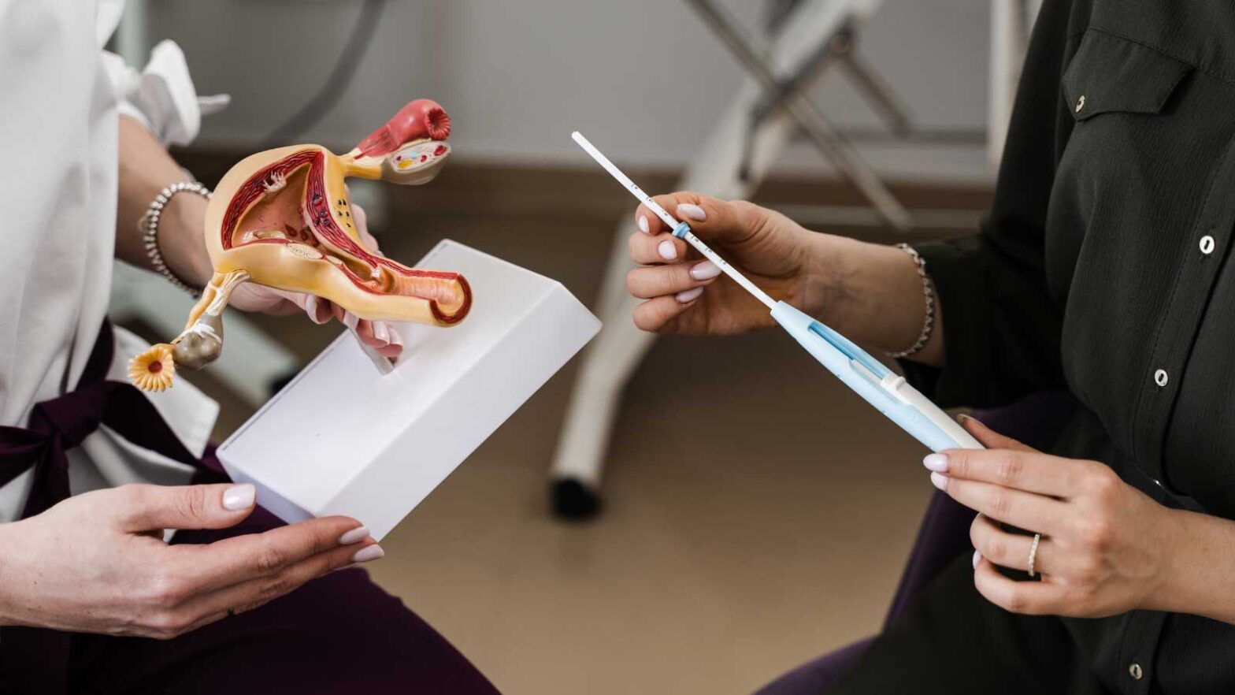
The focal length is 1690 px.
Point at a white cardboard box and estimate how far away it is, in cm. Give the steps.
Location: (410, 403)
Edges: (258, 496), (569, 295)
Size in the image = √((569 − 258)² + (496 − 295)²) = 370 px
Actual size ≈ 17.5 cm
Depth = focal length × actual size ÷ size in the image = 1690 × 17.5 ÷ 370 = 79.9 cm
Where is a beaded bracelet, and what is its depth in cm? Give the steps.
Location: (929, 306)
Edges: (919, 351), (920, 255)
Size in the image = √((920 − 919)² + (351 − 255)²) = 96 px
Actual size ≈ 5.1 cm
Depth = focal length × actual size ÷ size in the image = 1690 × 5.1 ÷ 96 = 89.8 cm
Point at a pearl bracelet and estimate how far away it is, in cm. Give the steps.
Location: (152, 230)
Edges: (163, 276), (169, 186)
Size in the image = √((169 − 163)² + (276 − 186)²) = 90 px
Actual size ≈ 4.7 cm
Depth = focal length × actual size ÷ size in the image = 1690 × 4.7 ÷ 90 = 88.3 cm
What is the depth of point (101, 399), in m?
0.83
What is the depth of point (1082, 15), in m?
0.84
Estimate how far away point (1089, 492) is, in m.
0.69
